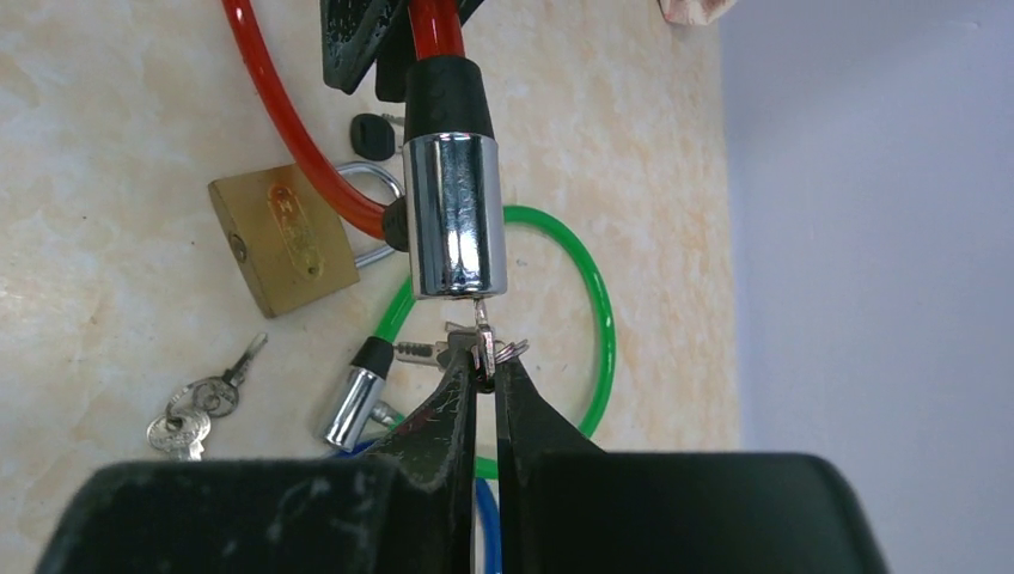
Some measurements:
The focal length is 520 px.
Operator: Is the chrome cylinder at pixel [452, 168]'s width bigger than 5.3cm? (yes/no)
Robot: no
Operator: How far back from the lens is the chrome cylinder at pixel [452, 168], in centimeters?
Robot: approx. 12cm
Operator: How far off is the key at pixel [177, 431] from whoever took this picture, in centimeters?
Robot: approx. 22cm
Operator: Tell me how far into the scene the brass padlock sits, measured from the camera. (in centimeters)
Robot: approx. 24cm
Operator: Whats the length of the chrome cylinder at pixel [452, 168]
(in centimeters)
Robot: approx. 4cm
